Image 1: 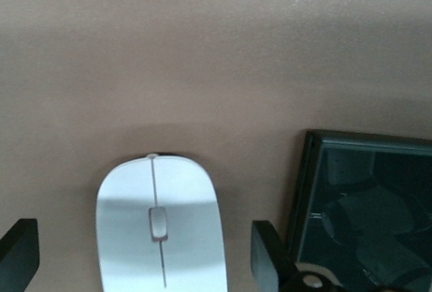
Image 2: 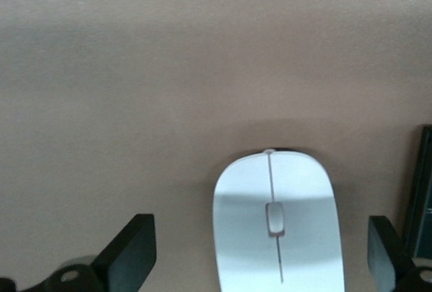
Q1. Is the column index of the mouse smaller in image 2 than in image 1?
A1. no

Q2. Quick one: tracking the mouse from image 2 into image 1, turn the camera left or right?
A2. left

